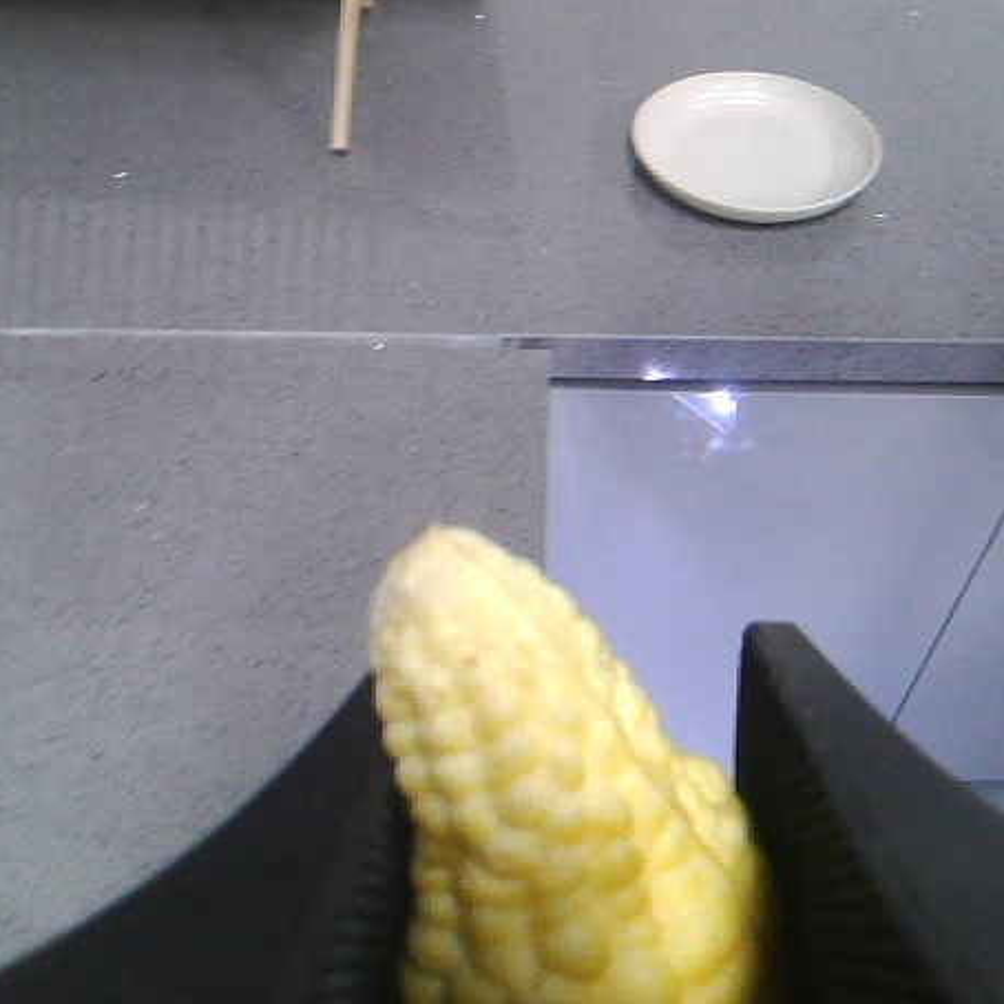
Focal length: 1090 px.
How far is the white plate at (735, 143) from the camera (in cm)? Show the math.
Physical size ≈ 20.2 cm
Opposite edges: (632, 126), (879, 167)
Apparent size = √((879 - 632)² + (167 - 126)²) = 250 px
Depth = focal length × physical size / apparent size = 1090 × 20.2 / 250 = 88.1 cm
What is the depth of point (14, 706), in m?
0.55
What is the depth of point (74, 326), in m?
0.74
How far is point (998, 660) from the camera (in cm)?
110.3
